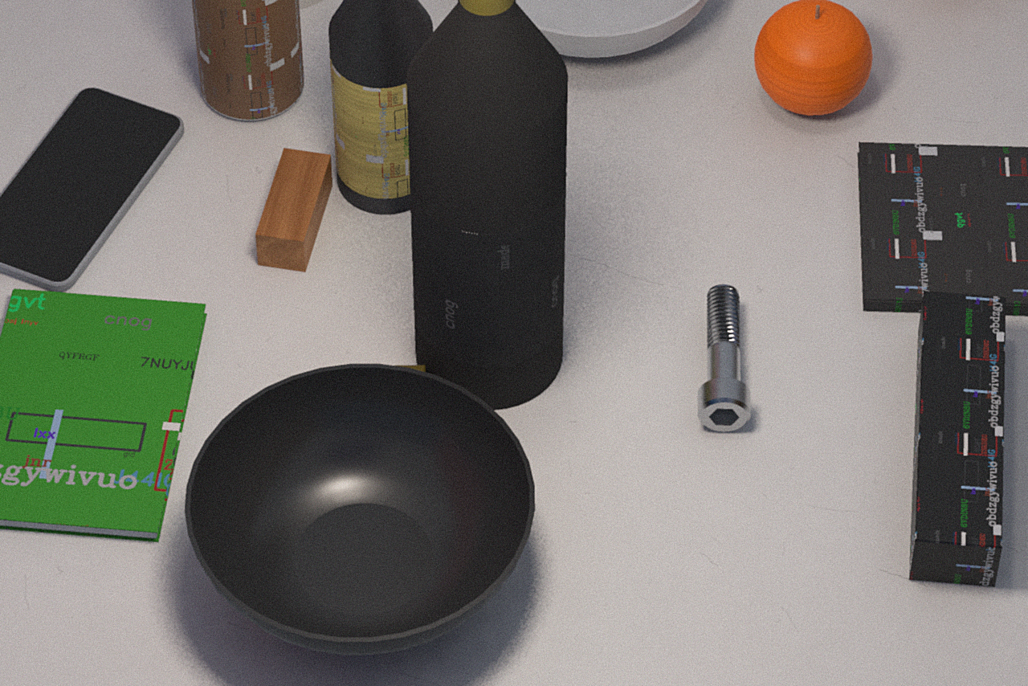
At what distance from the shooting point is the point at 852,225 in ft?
6.87

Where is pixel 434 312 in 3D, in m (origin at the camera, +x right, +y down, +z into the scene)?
(-0.046, -0.017, 1.951)

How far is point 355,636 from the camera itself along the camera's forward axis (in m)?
1.88

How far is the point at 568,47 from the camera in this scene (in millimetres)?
2137

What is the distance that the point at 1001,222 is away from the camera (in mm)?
2081

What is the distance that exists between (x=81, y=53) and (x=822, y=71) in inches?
18.78

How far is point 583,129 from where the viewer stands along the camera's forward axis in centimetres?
214.5

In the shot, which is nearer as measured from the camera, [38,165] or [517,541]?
[517,541]

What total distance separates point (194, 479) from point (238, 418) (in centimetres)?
5.1

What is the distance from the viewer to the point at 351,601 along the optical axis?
75.02 inches

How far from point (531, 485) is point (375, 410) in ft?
0.39

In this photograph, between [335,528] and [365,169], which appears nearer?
[335,528]

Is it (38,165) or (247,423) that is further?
(38,165)

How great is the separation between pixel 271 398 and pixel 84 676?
19.1 cm

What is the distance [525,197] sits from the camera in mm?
1865

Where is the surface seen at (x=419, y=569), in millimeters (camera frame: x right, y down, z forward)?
(-53, 128, 1920)

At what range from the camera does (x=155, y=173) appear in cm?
212.1

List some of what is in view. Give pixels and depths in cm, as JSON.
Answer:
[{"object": "box", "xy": [958, 440], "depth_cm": 193.7}, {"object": "book", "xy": [93, 410], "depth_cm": 198.6}]
